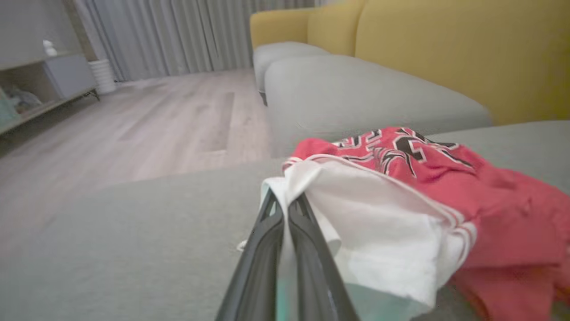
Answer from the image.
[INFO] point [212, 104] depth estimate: 1.85 m
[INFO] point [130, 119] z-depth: 1.70 m
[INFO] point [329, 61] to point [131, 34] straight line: 3.12 m
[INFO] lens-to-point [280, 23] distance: 2.31 m
